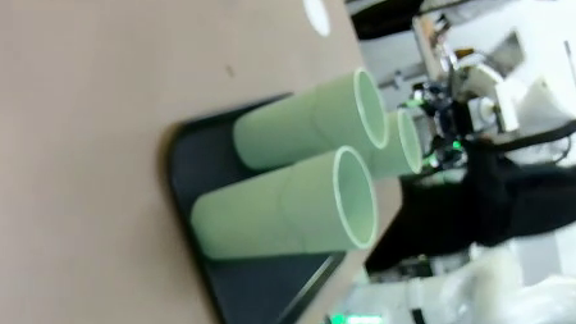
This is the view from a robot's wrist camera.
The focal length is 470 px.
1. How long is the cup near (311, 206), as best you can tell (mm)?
169 millimeters
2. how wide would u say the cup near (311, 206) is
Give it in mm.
72 millimeters
